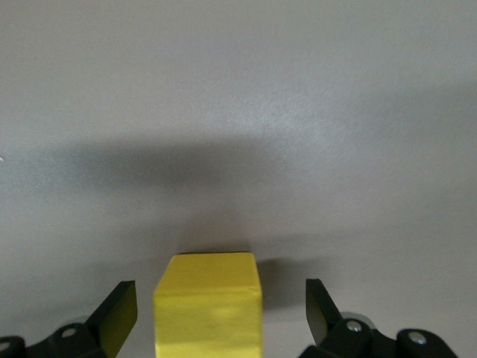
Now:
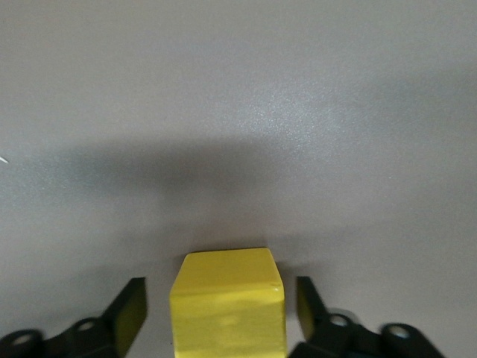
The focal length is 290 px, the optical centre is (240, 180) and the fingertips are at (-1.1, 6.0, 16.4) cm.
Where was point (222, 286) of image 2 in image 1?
[204, 288]
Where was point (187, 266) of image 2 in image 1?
[172, 268]
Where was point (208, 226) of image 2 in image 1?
[196, 228]
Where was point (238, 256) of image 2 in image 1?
[222, 260]
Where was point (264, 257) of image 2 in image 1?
[245, 262]
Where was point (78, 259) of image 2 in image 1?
[69, 256]
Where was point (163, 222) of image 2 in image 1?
[153, 223]
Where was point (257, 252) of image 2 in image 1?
[240, 256]
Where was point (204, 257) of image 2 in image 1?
[189, 259]
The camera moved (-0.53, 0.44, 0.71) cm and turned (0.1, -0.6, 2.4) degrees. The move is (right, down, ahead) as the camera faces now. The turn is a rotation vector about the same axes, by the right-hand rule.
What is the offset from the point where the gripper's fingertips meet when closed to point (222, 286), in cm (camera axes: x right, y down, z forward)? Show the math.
In image 1: (204, 288)
Lens distortion: small
Without the rotation = (204, 288) rotated by (-0.1, 0.6, -2.4) degrees = (212, 290)
Shift in x = 212 - 222 = -10 px
Pixels from centre = 212 - 240 = -28 px
Depth = (focal length * move right - pixels from centre * move ahead) / shift = (290 * (-0.53) - (-28) * 0.71) / (-10) = (-153.7 - (-19.88)) / (-10) = -133.82 / (-10) = 13.4 cm
Right of the camera = (x - centre x) * depth / focal length = (222 - 240) * 13.4 / 290 = -0.8 cm
Down from the camera = (y - centre y) * depth / focal length = (286 - 180) * 13.4 / 290 = 4.9 cm
From the fingertips = (right, down, depth) - fingertips = (-0.8, 4.9, 13.4) - (-1.1, 6.0, 16.4) = (0.3, -1.1, -3.0) cm
Between the fingers? maybe
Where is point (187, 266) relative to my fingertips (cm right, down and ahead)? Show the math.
In image 1: (172, 268)
Lens distortion: small
Without the rotation = (172, 268) rotated by (-0.1, 0.6, -2.4) degrees = (179, 271)
Shift in x = 179 - 187 = -8 px, too small to triangulate
Depth ≈ 15.1 cm
Right of the camera = (x - centre x) * depth / focal length = (187 - 240) * 15.1 / 290 = -2.8 cm
Down from the camera = (y - centre y) * depth / focal length = (266 - 180) * 15.1 / 290 = 4.5 cm
From the fingertips = (right, down, depth) - fingertips = (-2.8, 4.5, 15.1) - (-1.1, 6.0, 16.4) = (-1.7, -1.5, -1.3) cm
Between the fingers? maybe
